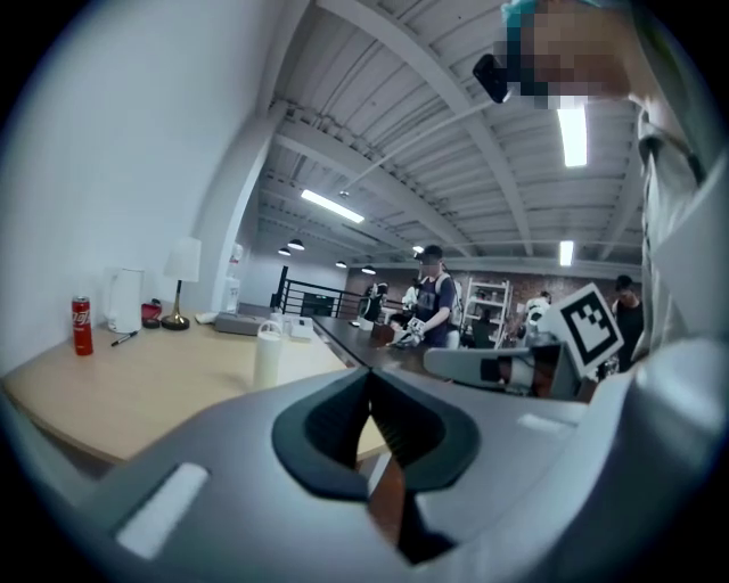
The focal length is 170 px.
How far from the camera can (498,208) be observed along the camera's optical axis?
2.390 meters

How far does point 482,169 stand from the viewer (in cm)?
173.0

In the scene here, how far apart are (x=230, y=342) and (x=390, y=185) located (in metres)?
2.675

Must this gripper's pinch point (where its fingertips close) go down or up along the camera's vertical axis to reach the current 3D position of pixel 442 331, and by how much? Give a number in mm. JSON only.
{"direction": "down", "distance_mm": 318}

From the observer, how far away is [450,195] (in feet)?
8.232

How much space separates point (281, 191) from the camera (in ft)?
10.443

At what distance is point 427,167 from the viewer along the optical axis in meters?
2.048

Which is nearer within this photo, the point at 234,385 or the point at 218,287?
the point at 234,385

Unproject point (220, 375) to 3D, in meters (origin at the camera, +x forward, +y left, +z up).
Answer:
(0.366, 0.409, -0.255)

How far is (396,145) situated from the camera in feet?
5.856

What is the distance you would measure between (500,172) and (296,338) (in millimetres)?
2455

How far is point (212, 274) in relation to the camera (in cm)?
117.0

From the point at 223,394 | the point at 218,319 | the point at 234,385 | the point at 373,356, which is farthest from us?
the point at 373,356

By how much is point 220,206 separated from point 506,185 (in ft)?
9.803

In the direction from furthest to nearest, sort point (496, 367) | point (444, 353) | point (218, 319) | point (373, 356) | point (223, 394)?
point (373, 356) → point (218, 319) → point (223, 394) → point (444, 353) → point (496, 367)

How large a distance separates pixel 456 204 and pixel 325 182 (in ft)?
8.064

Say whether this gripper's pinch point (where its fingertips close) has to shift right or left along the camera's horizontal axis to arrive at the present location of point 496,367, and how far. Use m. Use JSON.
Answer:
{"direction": "right", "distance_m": 0.091}

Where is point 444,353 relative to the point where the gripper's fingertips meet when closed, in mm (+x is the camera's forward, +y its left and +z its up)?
(20, -59, -4)

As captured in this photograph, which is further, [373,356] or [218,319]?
[373,356]

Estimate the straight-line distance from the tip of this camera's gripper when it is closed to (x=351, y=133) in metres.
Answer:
2.527

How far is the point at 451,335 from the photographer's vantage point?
1297 millimetres

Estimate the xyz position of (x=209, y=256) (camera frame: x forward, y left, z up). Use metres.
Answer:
(1.134, 1.305, 0.239)

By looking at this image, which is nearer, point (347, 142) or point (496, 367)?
point (496, 367)

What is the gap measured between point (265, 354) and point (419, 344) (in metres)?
1.172

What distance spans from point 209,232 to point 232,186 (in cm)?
46.1

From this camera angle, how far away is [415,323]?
1.069 m

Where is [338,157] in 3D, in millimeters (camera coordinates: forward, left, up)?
(1860, 328, 1616)
